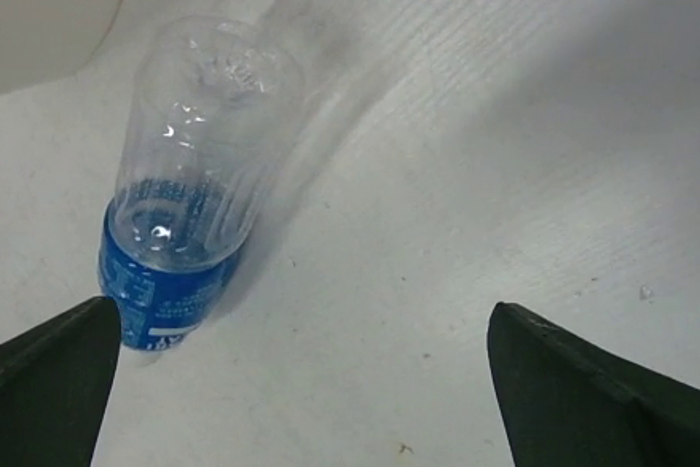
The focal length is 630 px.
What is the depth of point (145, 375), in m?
0.400
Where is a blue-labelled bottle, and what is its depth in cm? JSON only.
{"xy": [216, 115], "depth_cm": 29.6}
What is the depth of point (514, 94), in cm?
24.5
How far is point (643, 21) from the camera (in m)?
0.218
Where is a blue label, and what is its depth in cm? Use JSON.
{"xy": [163, 306], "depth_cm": 28.9}
